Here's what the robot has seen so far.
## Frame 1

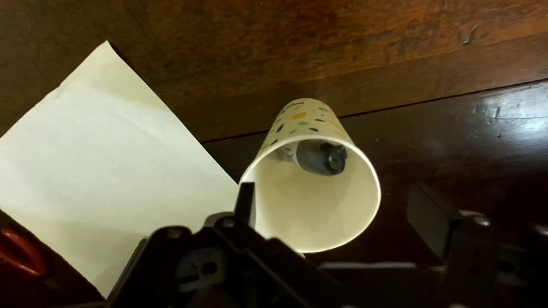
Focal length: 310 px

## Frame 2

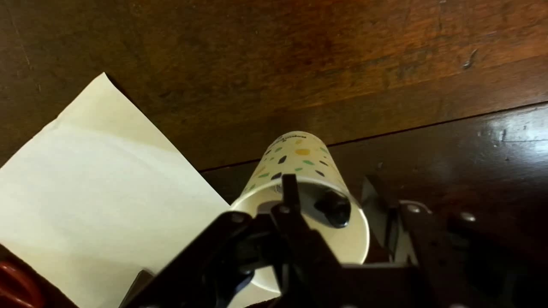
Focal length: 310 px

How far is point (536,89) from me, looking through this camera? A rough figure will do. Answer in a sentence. I'd estimate 0.25 meters.
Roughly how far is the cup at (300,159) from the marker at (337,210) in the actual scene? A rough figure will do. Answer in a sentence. It's about 0.04 meters.
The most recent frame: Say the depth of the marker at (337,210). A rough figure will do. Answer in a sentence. The marker at (337,210) sits about 0.17 meters away.
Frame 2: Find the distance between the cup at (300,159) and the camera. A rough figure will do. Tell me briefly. Estimated at 0.20 meters.
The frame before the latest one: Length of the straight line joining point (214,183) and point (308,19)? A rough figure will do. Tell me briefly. Looks like 0.19 meters.
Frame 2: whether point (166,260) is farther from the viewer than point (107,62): yes
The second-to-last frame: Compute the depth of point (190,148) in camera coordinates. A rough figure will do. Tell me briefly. Roughly 0.32 meters.
